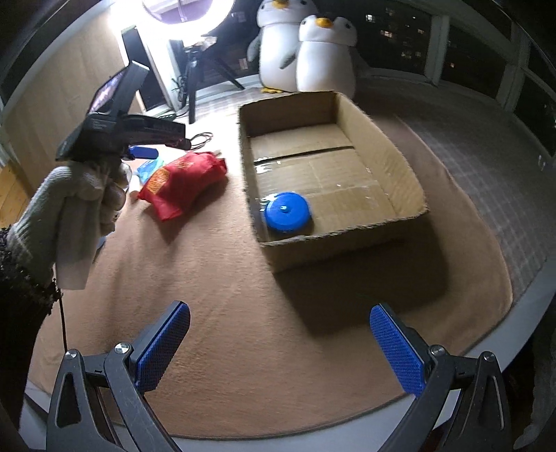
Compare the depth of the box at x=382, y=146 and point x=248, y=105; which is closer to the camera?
box at x=382, y=146

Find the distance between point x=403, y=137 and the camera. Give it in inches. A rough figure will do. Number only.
12

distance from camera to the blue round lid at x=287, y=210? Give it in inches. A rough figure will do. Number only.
9

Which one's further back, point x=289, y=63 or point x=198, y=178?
point x=289, y=63

